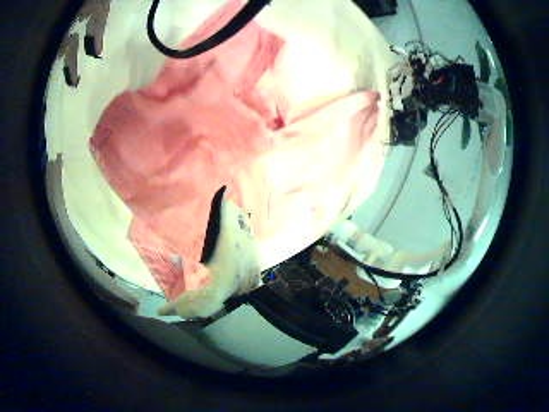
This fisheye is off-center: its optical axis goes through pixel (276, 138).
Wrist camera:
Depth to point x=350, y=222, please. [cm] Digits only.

47.0

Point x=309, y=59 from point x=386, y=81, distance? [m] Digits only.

0.428

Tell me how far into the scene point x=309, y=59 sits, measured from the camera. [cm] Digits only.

17.4

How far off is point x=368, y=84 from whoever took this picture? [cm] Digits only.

28.6

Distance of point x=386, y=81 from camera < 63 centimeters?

Yes.

